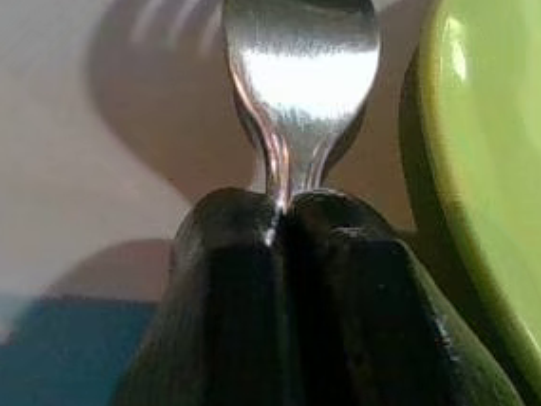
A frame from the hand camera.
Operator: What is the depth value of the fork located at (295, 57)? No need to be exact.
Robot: 118 millimetres
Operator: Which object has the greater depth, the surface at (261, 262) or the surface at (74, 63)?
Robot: the surface at (74, 63)
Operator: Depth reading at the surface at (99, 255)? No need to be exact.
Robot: 101 millimetres
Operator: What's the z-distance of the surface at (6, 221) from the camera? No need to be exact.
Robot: 99 millimetres
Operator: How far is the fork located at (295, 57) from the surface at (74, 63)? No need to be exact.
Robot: 34 millimetres
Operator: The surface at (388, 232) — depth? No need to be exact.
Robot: 85 millimetres
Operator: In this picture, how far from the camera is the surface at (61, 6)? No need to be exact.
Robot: 118 millimetres
